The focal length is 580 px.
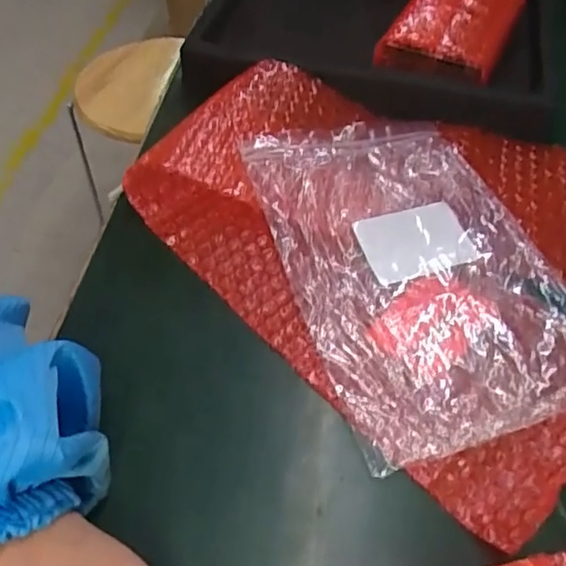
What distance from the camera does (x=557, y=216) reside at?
401 mm

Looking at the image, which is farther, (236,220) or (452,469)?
(236,220)

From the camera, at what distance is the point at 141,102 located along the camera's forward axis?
3.612 feet

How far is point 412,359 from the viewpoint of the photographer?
1.060 feet

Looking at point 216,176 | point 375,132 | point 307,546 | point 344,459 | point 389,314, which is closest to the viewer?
point 307,546

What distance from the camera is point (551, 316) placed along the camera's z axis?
332mm

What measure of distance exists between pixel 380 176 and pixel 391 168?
0.01m

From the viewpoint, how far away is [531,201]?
40.9 centimetres

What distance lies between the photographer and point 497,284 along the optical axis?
351 millimetres

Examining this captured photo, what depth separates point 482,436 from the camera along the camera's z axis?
0.30 meters

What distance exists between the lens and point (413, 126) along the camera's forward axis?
0.44 metres

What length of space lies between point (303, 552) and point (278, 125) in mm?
282

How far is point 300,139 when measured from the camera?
41.0 cm

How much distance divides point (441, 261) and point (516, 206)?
0.270ft

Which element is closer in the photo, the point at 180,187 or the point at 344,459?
the point at 344,459

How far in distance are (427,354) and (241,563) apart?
0.15 metres

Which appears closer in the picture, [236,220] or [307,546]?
[307,546]

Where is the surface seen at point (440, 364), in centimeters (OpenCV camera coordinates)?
(8.6, 4.5, 32.2)

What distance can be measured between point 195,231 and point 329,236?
0.09 meters

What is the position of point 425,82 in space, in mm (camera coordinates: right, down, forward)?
(111, -157, 451)

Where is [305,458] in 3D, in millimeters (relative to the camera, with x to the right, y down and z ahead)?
(11, 89, 295)

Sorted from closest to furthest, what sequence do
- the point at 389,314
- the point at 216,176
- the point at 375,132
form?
the point at 389,314
the point at 216,176
the point at 375,132

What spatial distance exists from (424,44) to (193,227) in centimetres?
23.3
